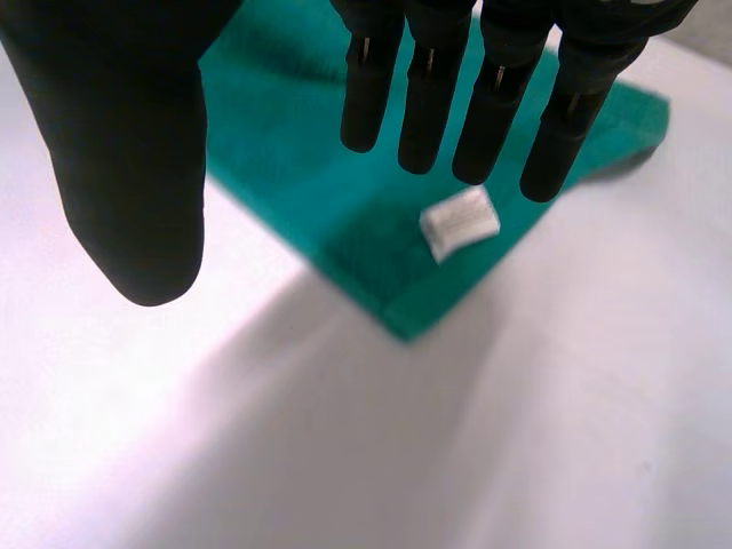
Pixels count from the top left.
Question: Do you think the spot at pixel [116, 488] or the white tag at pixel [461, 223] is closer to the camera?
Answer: the spot at pixel [116, 488]

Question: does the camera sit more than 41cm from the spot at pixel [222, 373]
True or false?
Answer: false

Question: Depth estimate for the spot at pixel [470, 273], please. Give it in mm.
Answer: 230mm

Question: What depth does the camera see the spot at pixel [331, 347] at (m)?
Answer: 0.196m

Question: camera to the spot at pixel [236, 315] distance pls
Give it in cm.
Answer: 20.0cm

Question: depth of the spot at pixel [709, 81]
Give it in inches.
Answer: 18.7in

